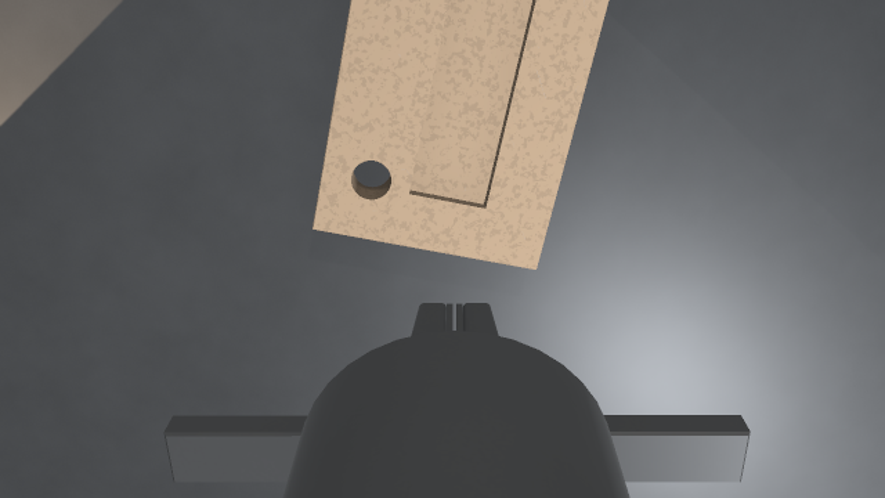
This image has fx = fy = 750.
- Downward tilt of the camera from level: 71 deg
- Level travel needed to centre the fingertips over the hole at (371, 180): 3.7 cm
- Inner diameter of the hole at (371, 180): 2.4 cm
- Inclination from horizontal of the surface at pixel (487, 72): 0 deg
